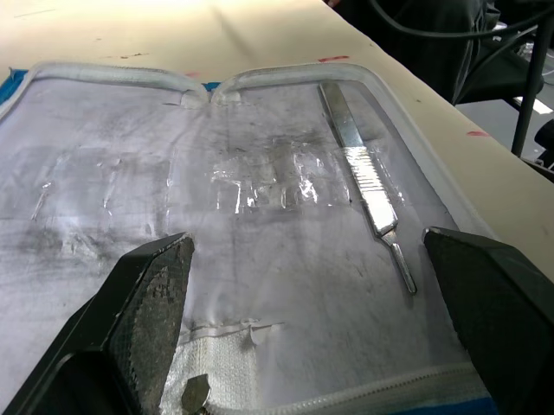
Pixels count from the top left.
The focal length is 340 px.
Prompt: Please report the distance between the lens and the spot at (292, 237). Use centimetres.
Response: around 10.3 cm

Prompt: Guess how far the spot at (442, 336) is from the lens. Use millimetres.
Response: around 82 mm

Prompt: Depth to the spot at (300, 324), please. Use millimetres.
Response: around 84 mm

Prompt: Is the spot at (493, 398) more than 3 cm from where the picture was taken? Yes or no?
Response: yes

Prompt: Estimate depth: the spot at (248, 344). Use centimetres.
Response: around 8.1 cm

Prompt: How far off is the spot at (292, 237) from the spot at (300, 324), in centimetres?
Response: around 2.8 cm

